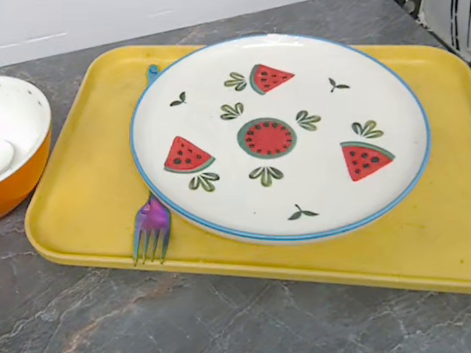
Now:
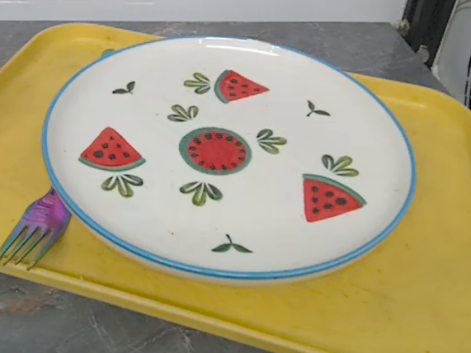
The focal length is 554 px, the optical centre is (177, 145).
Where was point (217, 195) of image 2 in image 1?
[279, 174]
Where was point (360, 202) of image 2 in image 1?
[390, 157]
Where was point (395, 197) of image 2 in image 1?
[416, 147]
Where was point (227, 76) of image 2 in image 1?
[257, 70]
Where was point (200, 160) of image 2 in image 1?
[257, 148]
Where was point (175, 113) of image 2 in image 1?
[225, 112]
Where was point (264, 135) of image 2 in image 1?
[301, 116]
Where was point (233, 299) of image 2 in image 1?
[312, 253]
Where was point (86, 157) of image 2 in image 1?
[168, 166]
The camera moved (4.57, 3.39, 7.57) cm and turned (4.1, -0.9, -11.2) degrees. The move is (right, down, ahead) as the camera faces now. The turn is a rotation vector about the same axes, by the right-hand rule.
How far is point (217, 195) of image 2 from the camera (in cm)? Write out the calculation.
In image 1: (279, 174)
Lens distortion: small
Without the rotation = (279, 174) rotated by (-4.1, 0.9, 11.2) degrees = (277, 234)
Shift in x = 277 − 217 = 60 px
Pixels from centre = 277 − 177 = 100 px
Depth = (focal length × move right − pixels from centre × move ahead) / shift = (554 × 4.57 − 100 × 7.57) / 60 = (2531.78 − 757) / 60 = 1774.78 / 60 = 29.6 cm
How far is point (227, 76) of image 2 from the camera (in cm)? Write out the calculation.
In image 1: (257, 70)
Lens distortion: small, but non-square pixels can throw off triangulation
Depth by eye ≈ 38.4 cm
